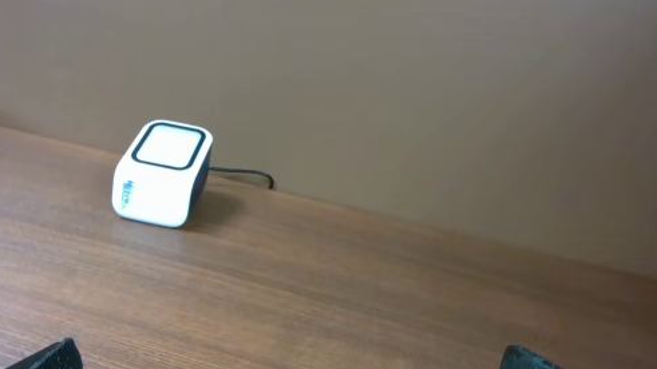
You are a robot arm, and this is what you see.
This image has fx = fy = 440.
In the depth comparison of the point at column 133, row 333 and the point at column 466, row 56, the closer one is the point at column 133, row 333.
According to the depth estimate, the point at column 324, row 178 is 63.1 cm from the camera.
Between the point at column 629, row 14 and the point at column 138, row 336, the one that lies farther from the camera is the point at column 629, row 14.
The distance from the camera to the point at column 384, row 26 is 54.8 cm.
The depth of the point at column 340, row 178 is 62.8 cm.
